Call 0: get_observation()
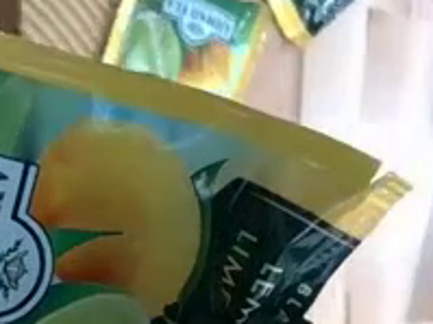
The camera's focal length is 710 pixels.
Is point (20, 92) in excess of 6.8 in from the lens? No.
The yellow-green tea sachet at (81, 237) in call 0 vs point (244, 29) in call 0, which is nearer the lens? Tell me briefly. Closer: the yellow-green tea sachet at (81, 237) in call 0
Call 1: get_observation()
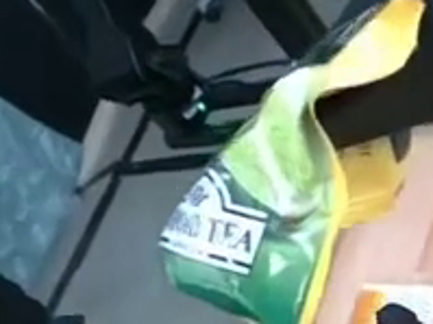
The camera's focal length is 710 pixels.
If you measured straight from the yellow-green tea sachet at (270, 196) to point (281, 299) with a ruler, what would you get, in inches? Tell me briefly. Roughly 0.7 in.
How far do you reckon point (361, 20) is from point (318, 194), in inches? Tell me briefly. Estimated: 1.3 in.
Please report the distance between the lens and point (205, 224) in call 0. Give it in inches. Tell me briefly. Looks like 4.0 in.
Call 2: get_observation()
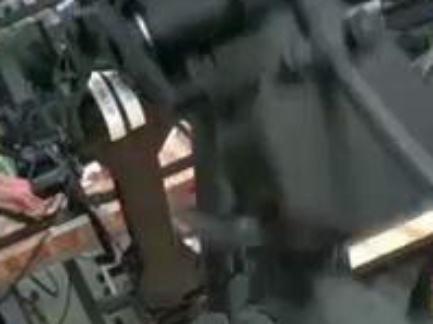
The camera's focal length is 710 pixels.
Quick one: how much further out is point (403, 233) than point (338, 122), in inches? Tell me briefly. Roughly 26.9 in.
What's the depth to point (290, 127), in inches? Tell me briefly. 9.0 in or so.
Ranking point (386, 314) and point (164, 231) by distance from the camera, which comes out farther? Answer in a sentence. I'd go with point (164, 231).
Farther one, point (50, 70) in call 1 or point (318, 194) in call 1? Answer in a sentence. Point (50, 70) in call 1 is further.
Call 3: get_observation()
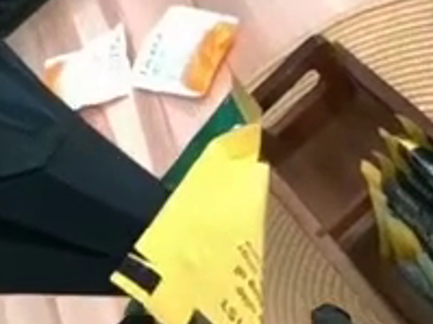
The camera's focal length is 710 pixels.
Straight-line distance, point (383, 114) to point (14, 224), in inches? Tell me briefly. roughly 11.8 in
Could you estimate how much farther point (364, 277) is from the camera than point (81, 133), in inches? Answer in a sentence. That's about 8.0 in.
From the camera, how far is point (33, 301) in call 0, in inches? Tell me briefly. Somewhere near 4.0 in.
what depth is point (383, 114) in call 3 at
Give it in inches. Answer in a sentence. The depth is 15.3 in.
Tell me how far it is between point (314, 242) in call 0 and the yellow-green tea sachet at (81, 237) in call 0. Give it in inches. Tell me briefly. 1.3 in
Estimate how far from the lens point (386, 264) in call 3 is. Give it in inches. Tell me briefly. Maybe 13.2 in.
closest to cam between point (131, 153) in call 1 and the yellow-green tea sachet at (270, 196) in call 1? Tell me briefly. Looks like the yellow-green tea sachet at (270, 196) in call 1.
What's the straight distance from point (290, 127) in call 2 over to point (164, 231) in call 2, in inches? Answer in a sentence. I'd say 18.1 in.
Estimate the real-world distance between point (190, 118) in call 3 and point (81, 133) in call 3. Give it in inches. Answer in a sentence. They're about 14.5 in apart.
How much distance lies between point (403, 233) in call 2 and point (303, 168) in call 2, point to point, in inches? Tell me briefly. About 28.6 in, straight-line.
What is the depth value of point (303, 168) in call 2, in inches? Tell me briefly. 8.9 in.
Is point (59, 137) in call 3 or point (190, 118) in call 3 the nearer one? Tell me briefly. Looks like point (59, 137) in call 3.
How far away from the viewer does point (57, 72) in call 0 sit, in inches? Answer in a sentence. The camera is 3.8 in from point (57, 72) in call 0.
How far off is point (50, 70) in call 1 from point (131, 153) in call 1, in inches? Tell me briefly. Roughly 18.8 in.
